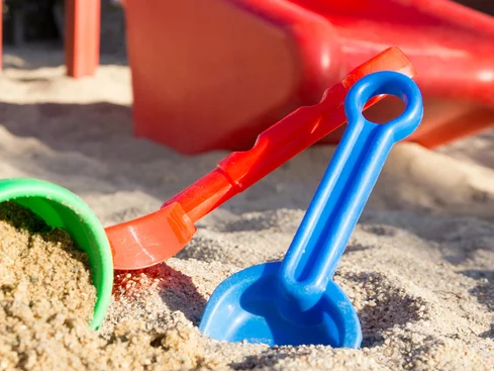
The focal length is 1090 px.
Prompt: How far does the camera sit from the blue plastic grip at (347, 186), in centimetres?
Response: about 62.1 centimetres

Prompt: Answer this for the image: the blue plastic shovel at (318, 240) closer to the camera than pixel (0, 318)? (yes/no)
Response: no

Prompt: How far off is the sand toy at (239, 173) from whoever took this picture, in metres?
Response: about 0.653 metres

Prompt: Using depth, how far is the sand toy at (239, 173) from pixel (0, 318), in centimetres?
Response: about 19.0 centimetres

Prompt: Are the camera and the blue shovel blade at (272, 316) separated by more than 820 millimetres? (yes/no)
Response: no

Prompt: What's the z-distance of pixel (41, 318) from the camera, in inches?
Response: about 21.0 inches

